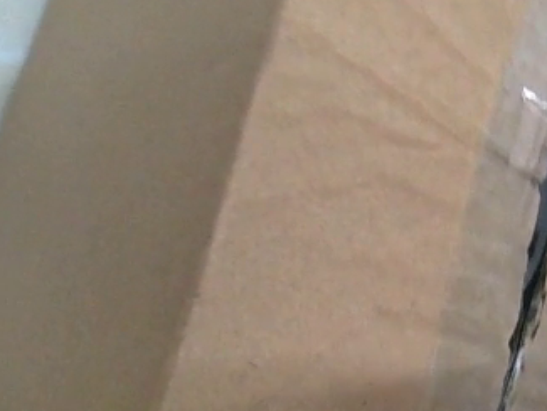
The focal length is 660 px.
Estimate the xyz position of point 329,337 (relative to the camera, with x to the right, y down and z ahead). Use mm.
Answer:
(8, 20, 98)

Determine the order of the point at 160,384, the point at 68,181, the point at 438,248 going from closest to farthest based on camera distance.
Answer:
1. the point at 160,384
2. the point at 438,248
3. the point at 68,181

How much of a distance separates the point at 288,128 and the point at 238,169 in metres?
0.010

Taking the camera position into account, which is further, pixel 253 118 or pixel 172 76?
pixel 172 76

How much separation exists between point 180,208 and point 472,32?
0.194 ft

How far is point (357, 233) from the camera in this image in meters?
0.101

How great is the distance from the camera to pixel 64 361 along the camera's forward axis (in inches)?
4.44

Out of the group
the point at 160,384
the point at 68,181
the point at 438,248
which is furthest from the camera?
the point at 68,181

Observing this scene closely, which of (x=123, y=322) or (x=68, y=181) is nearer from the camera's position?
(x=123, y=322)

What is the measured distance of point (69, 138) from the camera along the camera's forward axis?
156mm

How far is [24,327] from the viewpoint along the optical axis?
13.6 centimetres

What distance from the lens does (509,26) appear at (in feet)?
0.392

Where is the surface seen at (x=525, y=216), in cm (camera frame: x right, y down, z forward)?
(4.9, 0.2, 12.4)

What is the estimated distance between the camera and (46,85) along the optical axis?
0.193 metres

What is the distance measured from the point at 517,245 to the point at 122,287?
72mm

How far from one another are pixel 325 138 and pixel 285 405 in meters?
0.039

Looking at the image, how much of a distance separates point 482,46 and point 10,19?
0.564ft

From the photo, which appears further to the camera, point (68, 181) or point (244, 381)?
point (68, 181)

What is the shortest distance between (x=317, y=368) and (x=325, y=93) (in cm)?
4.0

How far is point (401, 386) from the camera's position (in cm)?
10.7

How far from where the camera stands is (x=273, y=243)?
0.306ft

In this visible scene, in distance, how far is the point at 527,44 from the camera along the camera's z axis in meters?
0.122

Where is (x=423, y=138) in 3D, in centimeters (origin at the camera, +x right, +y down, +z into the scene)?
(2.5, -1.1, 10.9)
